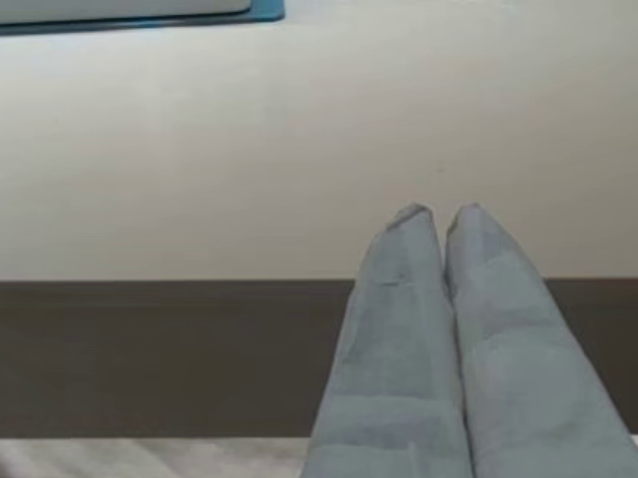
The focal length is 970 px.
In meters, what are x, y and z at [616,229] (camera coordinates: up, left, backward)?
(0.004, -0.134, -0.437)

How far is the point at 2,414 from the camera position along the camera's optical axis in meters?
0.467

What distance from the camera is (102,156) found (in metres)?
0.509

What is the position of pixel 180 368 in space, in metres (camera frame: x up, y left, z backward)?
(-0.059, 0.063, -0.443)

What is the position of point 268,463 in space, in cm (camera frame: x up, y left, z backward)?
(-17.1, 3.8, -73.1)

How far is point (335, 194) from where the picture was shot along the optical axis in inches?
18.51

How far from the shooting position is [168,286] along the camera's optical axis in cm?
41.5

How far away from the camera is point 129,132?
0.532 m

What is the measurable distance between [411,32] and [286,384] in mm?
289

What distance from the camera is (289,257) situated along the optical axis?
42.6 cm

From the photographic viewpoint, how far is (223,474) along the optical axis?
28.70 inches

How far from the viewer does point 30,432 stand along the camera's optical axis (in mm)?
474

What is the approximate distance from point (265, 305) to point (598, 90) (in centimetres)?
25.7

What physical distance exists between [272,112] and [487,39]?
0.543 ft

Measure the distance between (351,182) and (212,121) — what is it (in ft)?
0.337

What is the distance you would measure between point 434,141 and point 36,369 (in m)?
0.228

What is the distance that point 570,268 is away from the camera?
413mm
